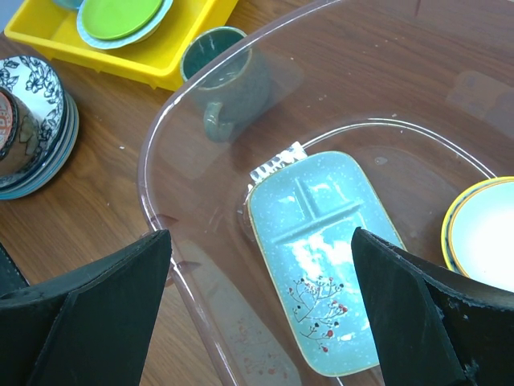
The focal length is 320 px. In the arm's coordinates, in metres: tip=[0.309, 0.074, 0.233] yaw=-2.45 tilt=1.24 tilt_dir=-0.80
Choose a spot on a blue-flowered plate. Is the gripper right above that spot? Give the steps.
Blue-flowered plate: at (307, 208)
Where the gripper would land: (306, 280)
Error right in the image ≈ 0.006 m
Error up in the image ≈ 0.079 m
Image right, in the arm's axes = (cos(yaw), sin(yaw)) = (cos(-2.45), sin(-2.45)) = (-0.770, -0.638)
Image up, in the arm's axes = (-sin(yaw), cos(yaw)) = (0.638, -0.770)
Move = error right × image right + error up × image up = 0.006 × (-0.770, -0.638) + 0.079 × (0.638, -0.770) = (0.046, -0.065) m
Target = tip + move = (0.309, 0.074) + (0.046, -0.065) = (0.355, 0.009) m
Distance to move = √(0.046² + (-0.065)²) = 0.080 m
Lined up (within 0.02 m)? 0.080 ≥ 0.02, so no
